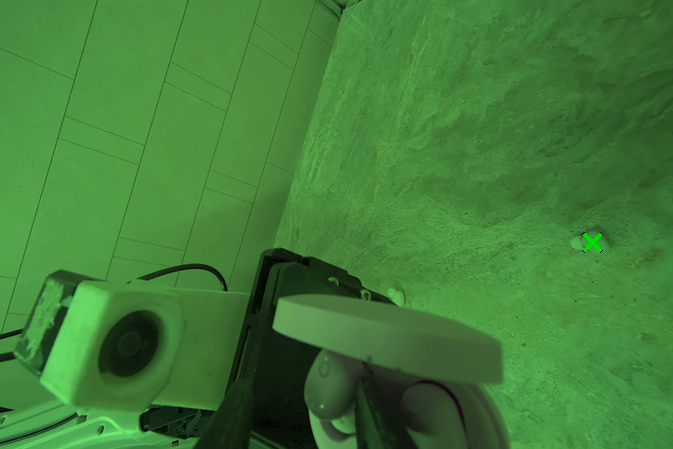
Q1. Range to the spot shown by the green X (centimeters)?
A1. 28.6 centimeters.

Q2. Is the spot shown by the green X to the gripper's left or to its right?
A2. Right.

